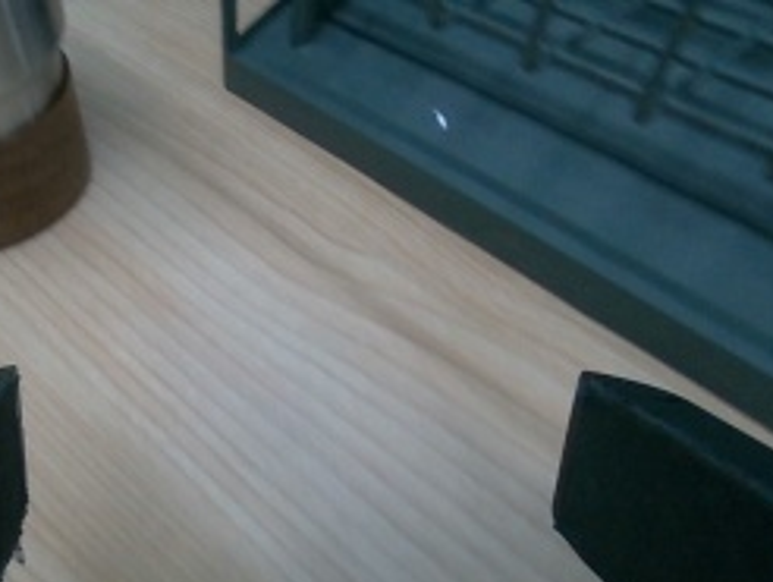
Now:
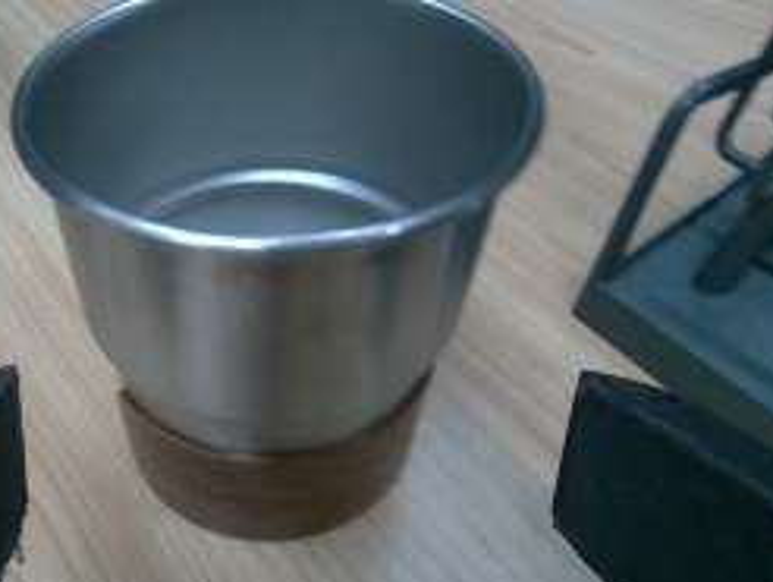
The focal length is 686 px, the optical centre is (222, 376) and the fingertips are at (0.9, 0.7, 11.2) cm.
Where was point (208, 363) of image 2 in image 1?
out of view
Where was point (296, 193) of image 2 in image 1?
out of view
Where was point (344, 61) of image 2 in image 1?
out of view
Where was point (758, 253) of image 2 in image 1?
[329, 12]
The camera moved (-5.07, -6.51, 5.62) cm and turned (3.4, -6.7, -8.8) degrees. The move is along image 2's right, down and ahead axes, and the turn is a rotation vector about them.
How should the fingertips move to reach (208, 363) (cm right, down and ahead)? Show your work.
In image 1: out of view, so can't triangulate
Estimated depth: about 10.0 cm
Right of the camera = (x - centre x) * depth / focal length = (208 - 222) * 10.0 / 686 = -0.2 cm
Down from the camera = (y - centre y) * depth / focal length = (363 - 376) * 10.0 / 686 = -0.2 cm
Offset = (right, down, depth) - fingertips = (-0.2, -0.2, 10.0) - (0.9, 0.7, 11.2) = (-1.1, -0.9, -1.2) cm
Would the fingertips close on that exact spot? maybe
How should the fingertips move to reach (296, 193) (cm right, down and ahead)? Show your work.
In image 1: out of view, so can't triangulate
Estimated depth: about 14.6 cm
Right of the camera = (x - centre x) * depth / focal length = (296 - 222) * 14.6 / 686 = 1.6 cm
Down from the camera = (y - centre y) * depth / focal length = (193 - 376) * 14.6 / 686 = -3.9 cm
Offset = (right, down, depth) - fingertips = (1.6, -3.9, 14.6) - (0.9, 0.7, 11.2) = (0.7, -4.6, 3.4) cm
Would the fingertips close on that exact spot? no
